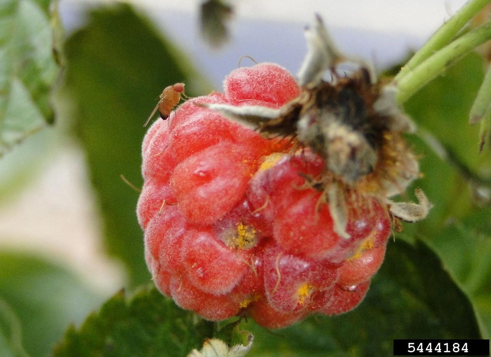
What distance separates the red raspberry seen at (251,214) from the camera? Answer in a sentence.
In this image, the depth of the red raspberry seen at (251,214) is roughly 4.5 cm.
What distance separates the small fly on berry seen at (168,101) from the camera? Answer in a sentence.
In this image, the depth of the small fly on berry seen at (168,101) is roughly 4.9 cm.
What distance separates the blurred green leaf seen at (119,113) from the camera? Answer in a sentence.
In this image, the depth of the blurred green leaf seen at (119,113) is roughly 9.0 cm.
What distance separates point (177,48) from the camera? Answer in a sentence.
In this image, the depth of point (177,48) is roughly 8.9 cm.
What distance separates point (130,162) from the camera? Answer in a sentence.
In this image, the depth of point (130,162) is roughly 8.9 cm.
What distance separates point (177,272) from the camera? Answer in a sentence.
In this image, the depth of point (177,272) is roughly 4.7 cm.
